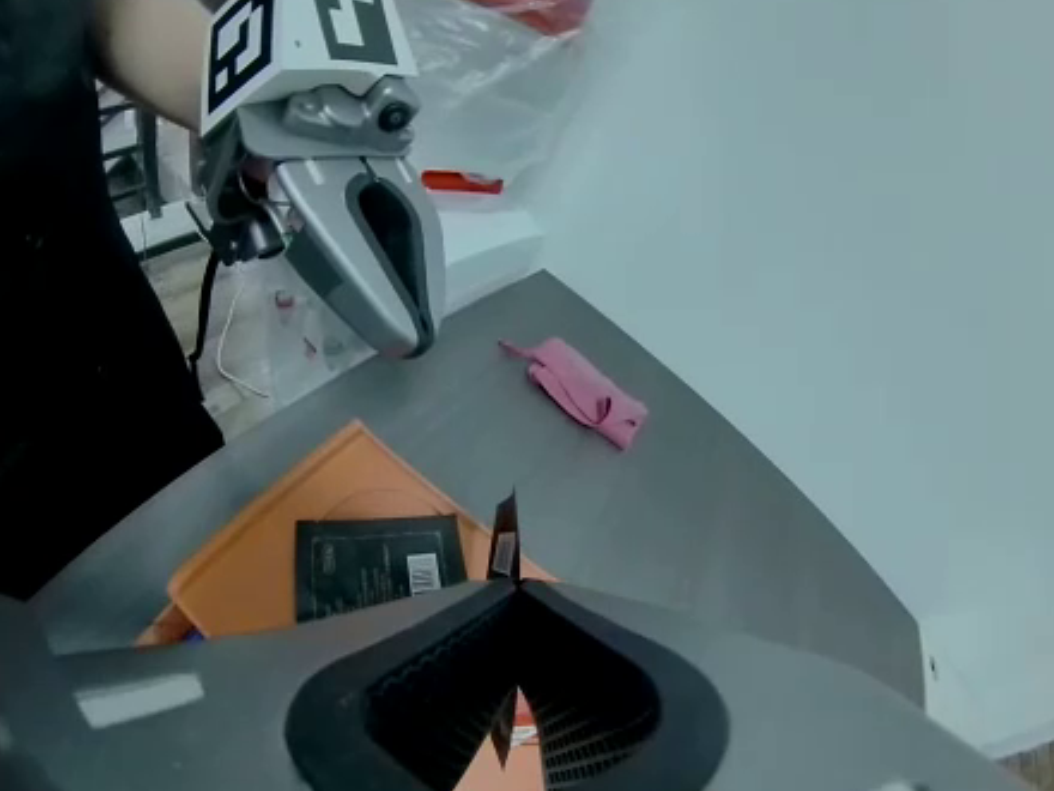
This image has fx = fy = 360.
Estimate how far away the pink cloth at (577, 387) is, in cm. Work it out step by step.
Real size ≈ 16.1 cm
Endpoints: (529, 348), (635, 434)
Size in the image = sqrt((635 - 529)^2 + (434 - 348)^2) = 136 px
Distance = focal length * real size / size in the image = 360 * 16.1 / 136 = 42.6 cm
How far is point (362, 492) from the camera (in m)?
0.19
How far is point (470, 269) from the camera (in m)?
0.40
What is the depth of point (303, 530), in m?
0.17
